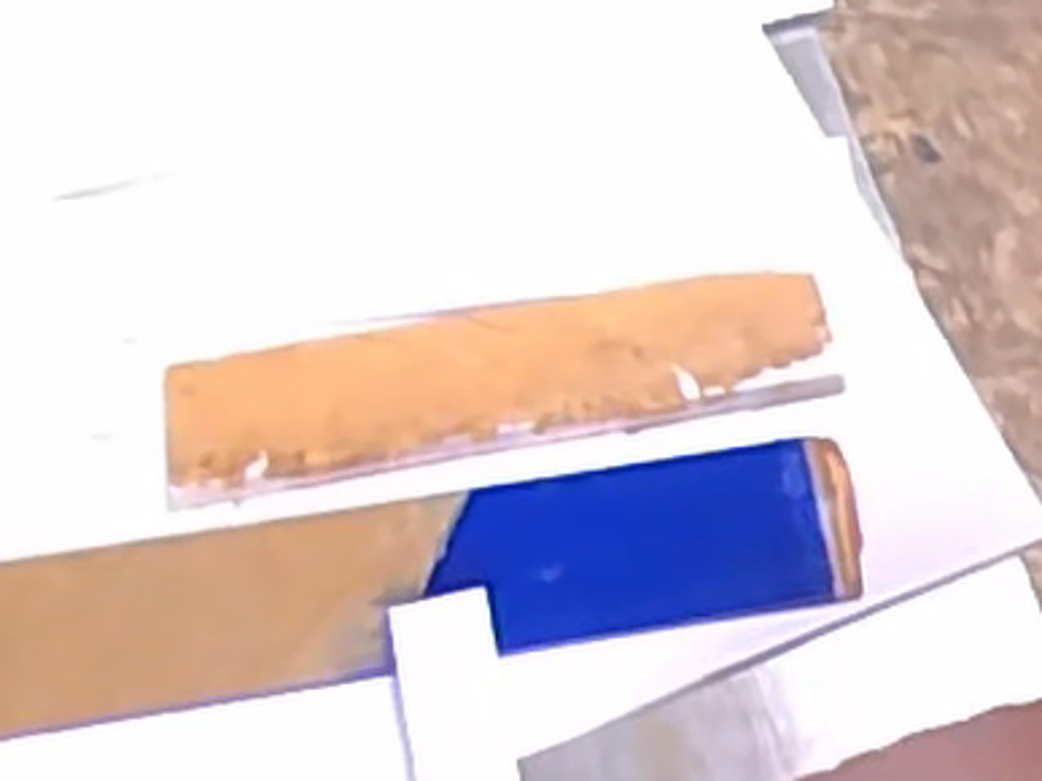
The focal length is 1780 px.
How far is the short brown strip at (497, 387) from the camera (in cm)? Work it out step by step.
Endpoints: (163, 438), (826, 320)
Real size ~ 20.3 cm
Apparent size = sqrt((826 - 163)**2 + (438 - 320)**2) = 673 px
Depth = focal length * real size / apparent size = 1780 * 20.3 / 673 = 53.7 cm
